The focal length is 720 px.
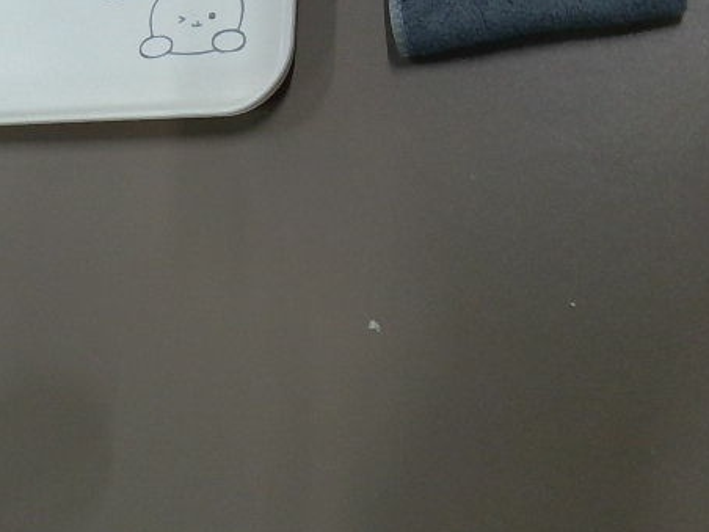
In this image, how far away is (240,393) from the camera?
341mm

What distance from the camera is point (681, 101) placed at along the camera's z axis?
306 millimetres

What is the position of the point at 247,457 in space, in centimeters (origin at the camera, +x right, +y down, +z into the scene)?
(-5.0, 8.8, 33.8)

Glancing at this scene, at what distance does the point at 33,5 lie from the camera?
389mm

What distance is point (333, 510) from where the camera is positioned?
326 mm

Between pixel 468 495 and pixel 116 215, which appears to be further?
pixel 116 215

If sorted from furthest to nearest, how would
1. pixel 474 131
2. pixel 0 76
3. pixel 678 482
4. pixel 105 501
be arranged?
pixel 0 76
pixel 105 501
pixel 474 131
pixel 678 482

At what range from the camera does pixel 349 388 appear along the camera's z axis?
0.329 m

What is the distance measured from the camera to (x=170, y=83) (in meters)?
0.363

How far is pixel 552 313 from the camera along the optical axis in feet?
1.021

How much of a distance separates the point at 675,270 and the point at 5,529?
0.339 metres

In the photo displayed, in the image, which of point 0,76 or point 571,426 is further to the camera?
point 0,76

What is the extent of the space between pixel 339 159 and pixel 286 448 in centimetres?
13.5

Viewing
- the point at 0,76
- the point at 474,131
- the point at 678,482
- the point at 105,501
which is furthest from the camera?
the point at 0,76

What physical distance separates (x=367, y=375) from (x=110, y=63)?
0.695 feet

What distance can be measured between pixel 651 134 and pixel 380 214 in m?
0.118

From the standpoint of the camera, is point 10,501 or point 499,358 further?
point 10,501

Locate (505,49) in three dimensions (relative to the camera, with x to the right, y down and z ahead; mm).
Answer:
(68, -97, 325)

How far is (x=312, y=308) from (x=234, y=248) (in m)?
0.049

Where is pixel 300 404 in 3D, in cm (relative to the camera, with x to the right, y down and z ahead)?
(-2.5, 6.3, 33.4)

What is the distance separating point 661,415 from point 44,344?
290mm

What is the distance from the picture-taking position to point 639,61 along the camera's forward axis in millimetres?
311

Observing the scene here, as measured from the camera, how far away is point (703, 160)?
302 mm
